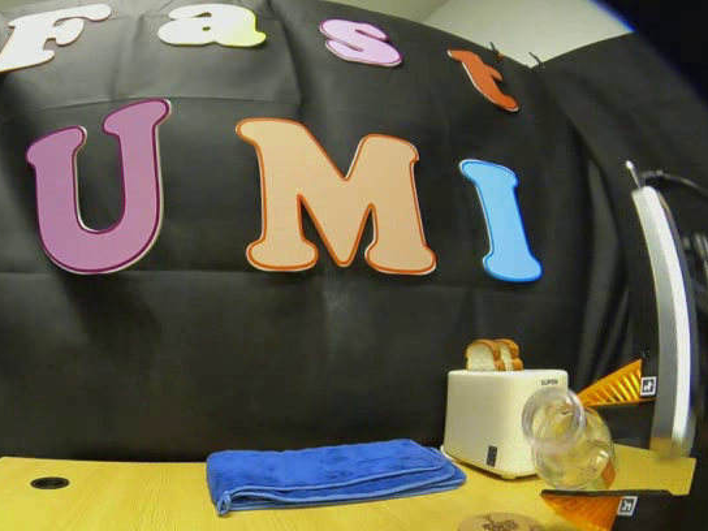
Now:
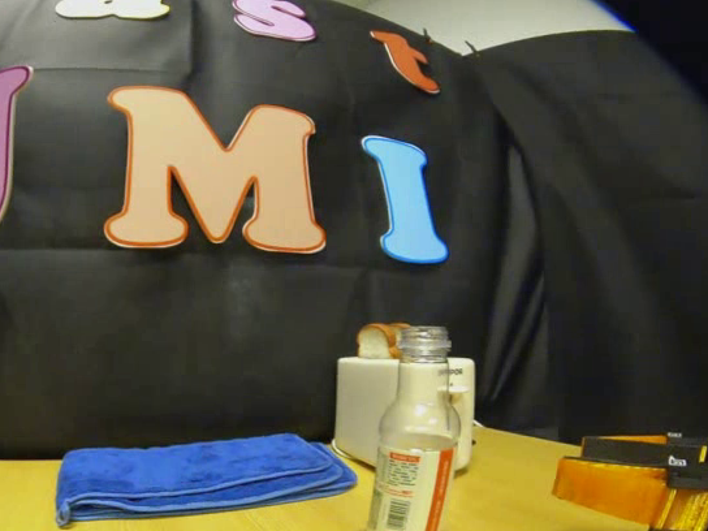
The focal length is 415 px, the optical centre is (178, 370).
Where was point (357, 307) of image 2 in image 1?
[465, 324]
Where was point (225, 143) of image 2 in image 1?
[344, 173]
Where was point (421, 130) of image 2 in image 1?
[508, 151]
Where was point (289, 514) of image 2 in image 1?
[414, 505]
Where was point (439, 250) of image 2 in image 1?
[534, 268]
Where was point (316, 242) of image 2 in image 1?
[428, 264]
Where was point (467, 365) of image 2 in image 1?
[561, 376]
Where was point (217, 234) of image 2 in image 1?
[344, 258]
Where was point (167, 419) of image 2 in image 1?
[299, 426]
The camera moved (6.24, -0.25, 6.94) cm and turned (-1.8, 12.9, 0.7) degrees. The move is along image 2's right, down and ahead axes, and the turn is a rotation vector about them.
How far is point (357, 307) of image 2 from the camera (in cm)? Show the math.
Match in image 1: (465, 324)
Lens distortion: too large to triangulate
Depth by eye ≈ 62.6 cm
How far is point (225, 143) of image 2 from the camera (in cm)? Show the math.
Match in image 1: (344, 173)
Lens distortion: too large to triangulate
Depth by eye ≈ 55.7 cm
